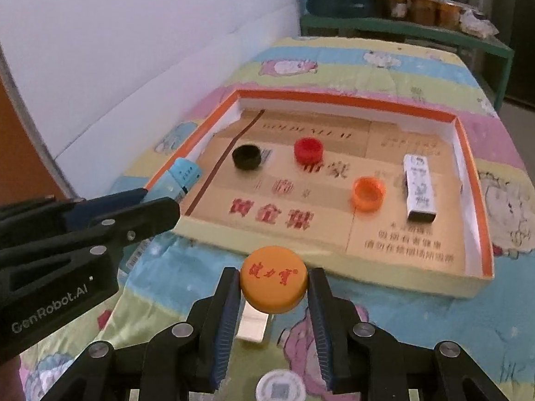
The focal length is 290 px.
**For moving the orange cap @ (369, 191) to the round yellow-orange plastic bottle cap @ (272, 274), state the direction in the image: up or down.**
down

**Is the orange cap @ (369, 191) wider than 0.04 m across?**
No

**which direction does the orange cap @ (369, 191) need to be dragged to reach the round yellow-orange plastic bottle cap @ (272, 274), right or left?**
left

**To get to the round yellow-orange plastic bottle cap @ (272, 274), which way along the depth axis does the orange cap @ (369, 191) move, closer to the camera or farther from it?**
closer

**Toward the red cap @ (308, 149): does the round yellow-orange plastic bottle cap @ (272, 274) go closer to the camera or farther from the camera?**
farther

